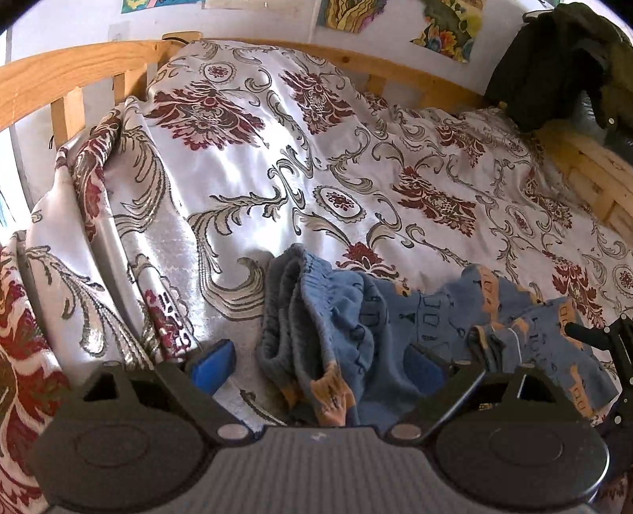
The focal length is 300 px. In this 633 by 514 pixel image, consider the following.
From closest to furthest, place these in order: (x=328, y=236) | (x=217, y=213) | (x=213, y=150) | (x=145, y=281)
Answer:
(x=145, y=281), (x=217, y=213), (x=213, y=150), (x=328, y=236)

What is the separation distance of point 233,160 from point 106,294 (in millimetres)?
184

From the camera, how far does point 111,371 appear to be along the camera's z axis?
0.075 metres

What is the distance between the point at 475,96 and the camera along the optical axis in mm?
779

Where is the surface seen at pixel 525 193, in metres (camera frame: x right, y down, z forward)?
(0.491, -0.158, 0.561)

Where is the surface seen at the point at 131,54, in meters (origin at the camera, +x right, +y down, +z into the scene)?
(-0.295, -0.330, 0.318)

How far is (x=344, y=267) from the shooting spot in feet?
0.924

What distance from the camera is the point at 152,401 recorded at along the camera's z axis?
0.071m

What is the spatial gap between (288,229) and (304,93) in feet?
1.180

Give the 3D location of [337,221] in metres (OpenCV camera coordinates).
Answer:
(0.024, -0.039, 0.329)

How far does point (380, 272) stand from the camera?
11.62 inches

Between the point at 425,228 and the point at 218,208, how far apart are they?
28.5cm

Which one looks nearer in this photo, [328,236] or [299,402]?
[299,402]

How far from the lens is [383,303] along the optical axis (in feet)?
0.684

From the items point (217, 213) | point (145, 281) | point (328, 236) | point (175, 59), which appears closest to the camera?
point (145, 281)

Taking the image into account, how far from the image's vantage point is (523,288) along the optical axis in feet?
1.001

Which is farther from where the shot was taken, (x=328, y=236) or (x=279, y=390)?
(x=328, y=236)

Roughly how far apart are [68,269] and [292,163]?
0.293 metres

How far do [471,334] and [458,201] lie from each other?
0.311 m

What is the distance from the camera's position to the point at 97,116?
0.251 metres

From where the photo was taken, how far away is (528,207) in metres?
0.506

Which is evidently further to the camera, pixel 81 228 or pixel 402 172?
pixel 402 172
